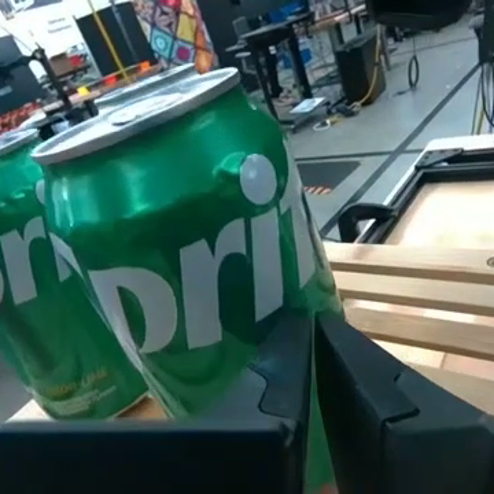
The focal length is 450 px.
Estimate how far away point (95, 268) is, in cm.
9.7
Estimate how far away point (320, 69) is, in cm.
510.5
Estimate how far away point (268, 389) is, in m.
0.066
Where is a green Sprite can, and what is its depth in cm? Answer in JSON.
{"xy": [177, 213], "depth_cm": 9.2}
